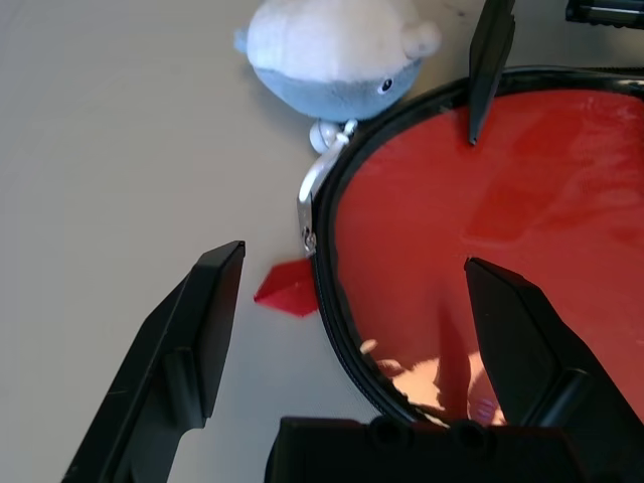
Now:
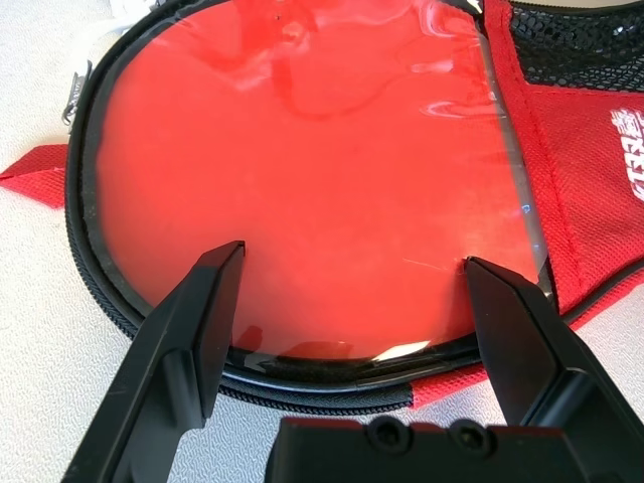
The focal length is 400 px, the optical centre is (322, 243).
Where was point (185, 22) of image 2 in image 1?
[378, 148]
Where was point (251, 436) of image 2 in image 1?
out of view
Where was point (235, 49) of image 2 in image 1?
[426, 164]
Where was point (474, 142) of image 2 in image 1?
out of view
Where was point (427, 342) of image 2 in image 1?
out of view
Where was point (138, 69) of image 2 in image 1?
[351, 194]
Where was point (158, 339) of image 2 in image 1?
on the gripper
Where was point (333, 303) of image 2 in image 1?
hidden
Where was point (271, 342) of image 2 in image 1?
hidden
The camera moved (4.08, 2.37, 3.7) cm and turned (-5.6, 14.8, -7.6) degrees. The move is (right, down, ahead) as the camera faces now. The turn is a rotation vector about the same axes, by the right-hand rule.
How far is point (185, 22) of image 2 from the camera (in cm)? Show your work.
Match in image 1: (378, 148)
Lens distortion: small
With the camera's turn undone = (378, 148) rotated by (5.6, -14.8, 7.6) degrees = (289, 108)
Parallax in x = 289 - 185 = 104 px
Pixels from centre = 289 - 322 = -33 px
Depth = (focal length × move right - pixels from centre × move ahead) / parallax = (400 × 4.08 - (-33) × 3.7) / 104 = (1632 - (-122.1)) / 104 = 1754.1 / 104 = 16.9 cm
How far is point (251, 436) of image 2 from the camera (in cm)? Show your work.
Match in image 1: out of view, so can't triangulate
Depth by eye ≈ 12.2 cm
